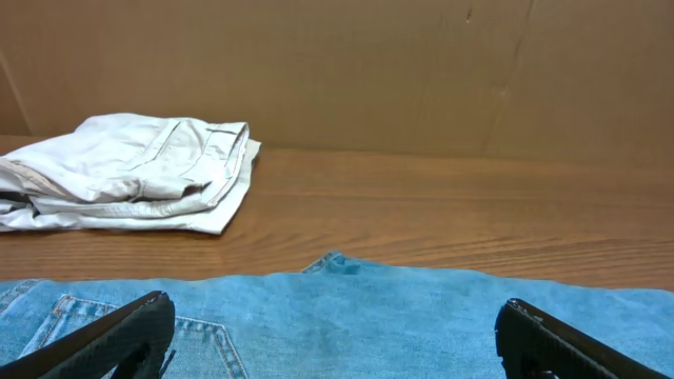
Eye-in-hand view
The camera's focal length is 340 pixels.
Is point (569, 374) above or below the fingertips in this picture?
Point (569, 374) appears below the fingertips in the picture.

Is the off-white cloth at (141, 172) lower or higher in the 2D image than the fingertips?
The off-white cloth at (141, 172) is higher in the 2D image.

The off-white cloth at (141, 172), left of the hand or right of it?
left

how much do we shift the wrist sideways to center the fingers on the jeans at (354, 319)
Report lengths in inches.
Roughly 0.6 inches to the right.

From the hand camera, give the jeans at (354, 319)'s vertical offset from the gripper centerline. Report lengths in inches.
Around 6.4 inches down, I think.

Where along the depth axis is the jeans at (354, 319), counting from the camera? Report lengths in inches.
Around 11.8 inches.

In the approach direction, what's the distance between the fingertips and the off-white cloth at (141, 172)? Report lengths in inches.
The off-white cloth at (141, 172) is 12.4 inches ahead.

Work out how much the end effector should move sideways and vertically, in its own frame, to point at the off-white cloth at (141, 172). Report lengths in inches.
Shift 9.5 inches to the left and 3.6 inches down.

